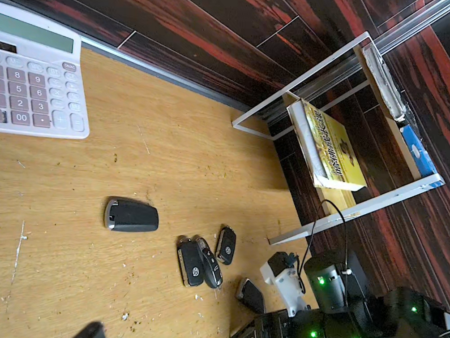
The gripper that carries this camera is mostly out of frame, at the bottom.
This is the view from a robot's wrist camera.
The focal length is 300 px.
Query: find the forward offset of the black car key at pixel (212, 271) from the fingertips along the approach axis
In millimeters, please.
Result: Something like 298 mm.
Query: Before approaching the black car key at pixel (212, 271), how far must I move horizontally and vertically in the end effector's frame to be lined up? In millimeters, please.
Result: It's 57 mm left and 276 mm down in the gripper's frame.
